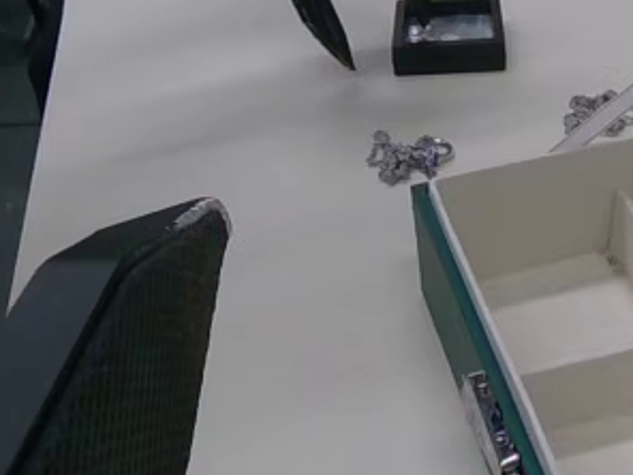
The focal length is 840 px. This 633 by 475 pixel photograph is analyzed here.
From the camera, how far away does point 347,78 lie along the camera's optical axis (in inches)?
20.26

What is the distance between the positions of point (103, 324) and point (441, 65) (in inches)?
17.68

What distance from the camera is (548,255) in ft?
1.155

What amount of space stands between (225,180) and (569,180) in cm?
19.1

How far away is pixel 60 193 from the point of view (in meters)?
0.460

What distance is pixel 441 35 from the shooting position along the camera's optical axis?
19.37 inches

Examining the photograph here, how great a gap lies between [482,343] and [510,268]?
0.100 meters

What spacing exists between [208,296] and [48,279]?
0.026 metres

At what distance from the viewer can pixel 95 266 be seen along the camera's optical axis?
77 millimetres

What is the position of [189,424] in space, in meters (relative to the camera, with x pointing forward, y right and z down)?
(0.095, -0.013, 0.020)

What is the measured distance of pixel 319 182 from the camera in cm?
43.6

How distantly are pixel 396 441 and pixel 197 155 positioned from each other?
0.221m

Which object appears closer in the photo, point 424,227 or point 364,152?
point 424,227

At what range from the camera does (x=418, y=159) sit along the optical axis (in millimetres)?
431

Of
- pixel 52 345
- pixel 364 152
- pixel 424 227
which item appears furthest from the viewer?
pixel 364 152

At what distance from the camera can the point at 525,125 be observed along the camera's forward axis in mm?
451

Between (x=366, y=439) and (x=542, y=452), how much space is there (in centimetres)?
9.9

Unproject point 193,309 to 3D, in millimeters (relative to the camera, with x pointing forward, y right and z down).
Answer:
(94, -13, 8)

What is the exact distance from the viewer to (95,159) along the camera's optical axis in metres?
0.482

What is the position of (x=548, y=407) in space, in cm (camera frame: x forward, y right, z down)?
(28.3, 7.9, 5.9)

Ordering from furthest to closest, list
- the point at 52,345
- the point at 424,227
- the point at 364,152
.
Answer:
the point at 364,152, the point at 424,227, the point at 52,345

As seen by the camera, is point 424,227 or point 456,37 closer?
point 424,227
